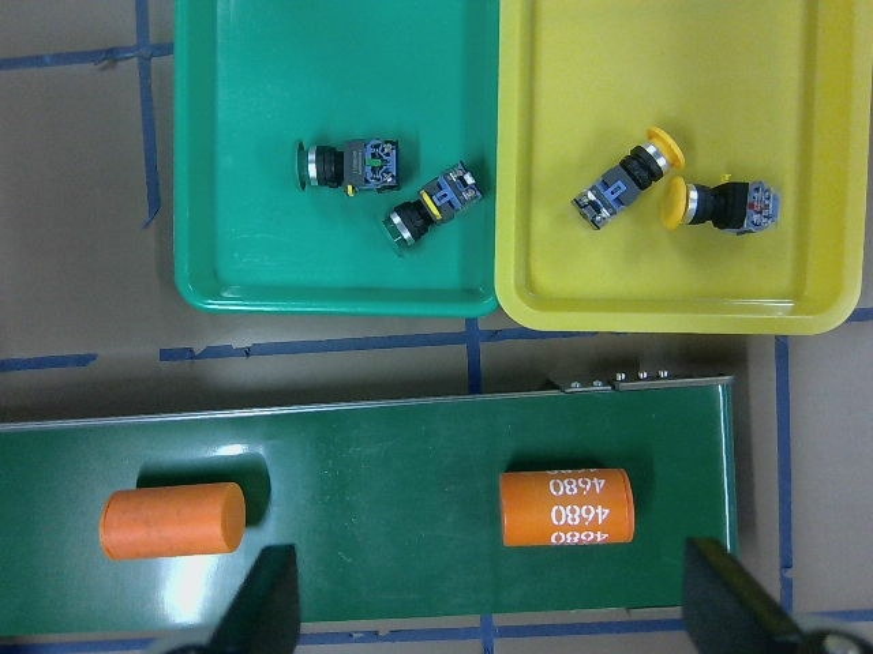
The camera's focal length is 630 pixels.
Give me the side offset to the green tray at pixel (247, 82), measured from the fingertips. Left by 16.1 centimeters
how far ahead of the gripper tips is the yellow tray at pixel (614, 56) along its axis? Approximately 34.6 centimeters
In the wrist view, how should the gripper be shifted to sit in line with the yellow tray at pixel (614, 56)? Right by 11.9 centimeters, up by 22.6 centimeters
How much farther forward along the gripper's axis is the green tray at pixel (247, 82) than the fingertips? Approximately 35.4 centimeters
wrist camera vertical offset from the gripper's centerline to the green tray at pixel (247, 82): Up by 20.9 centimeters
